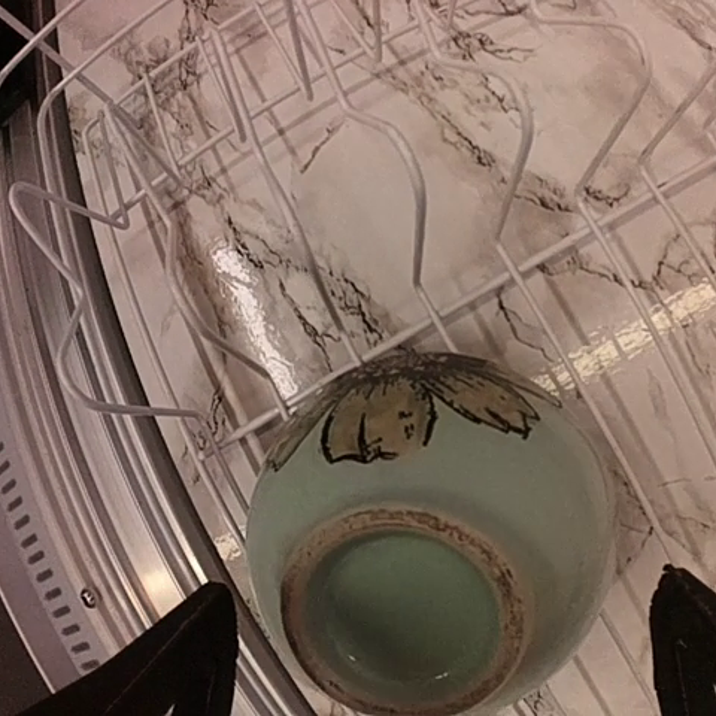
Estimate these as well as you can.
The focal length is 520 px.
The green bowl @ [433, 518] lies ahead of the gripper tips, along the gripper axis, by 0.011 m.
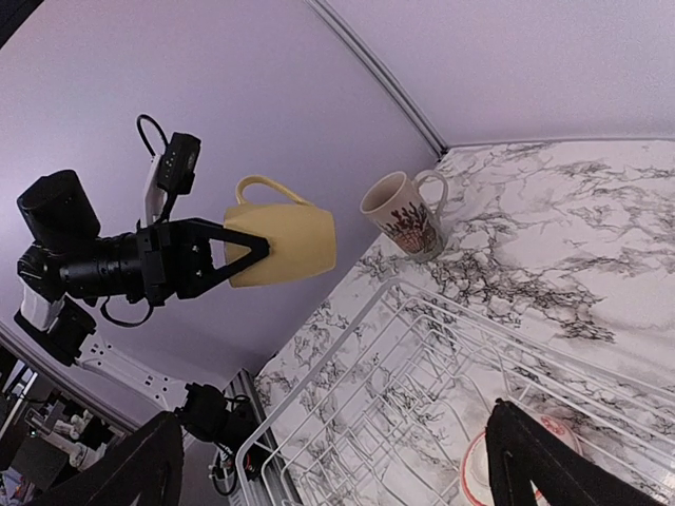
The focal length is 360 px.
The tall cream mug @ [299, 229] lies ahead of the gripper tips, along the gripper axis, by 0.230 m.
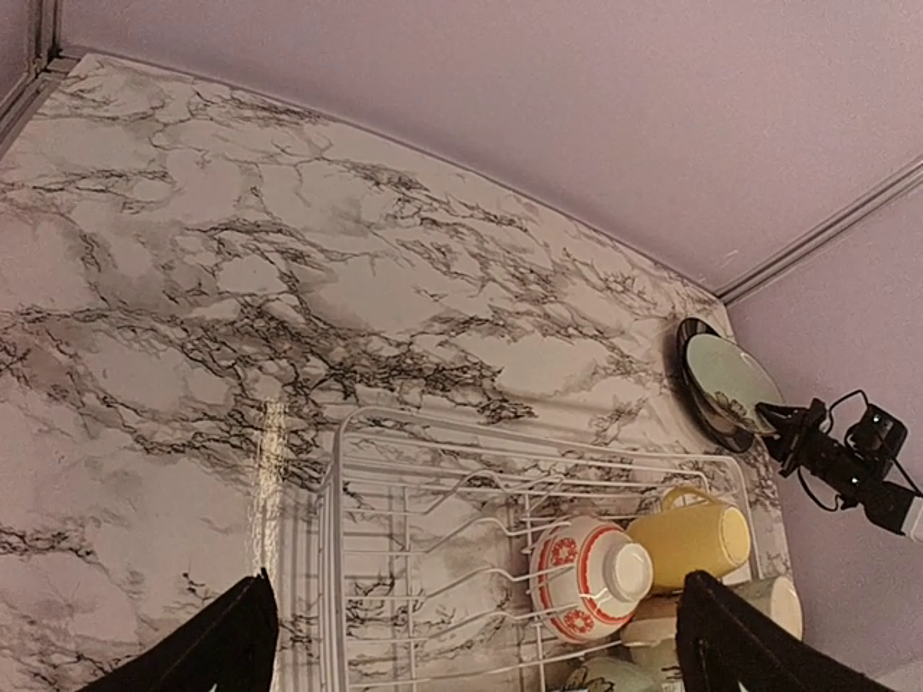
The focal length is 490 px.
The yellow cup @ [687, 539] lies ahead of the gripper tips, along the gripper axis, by 0.206 m.
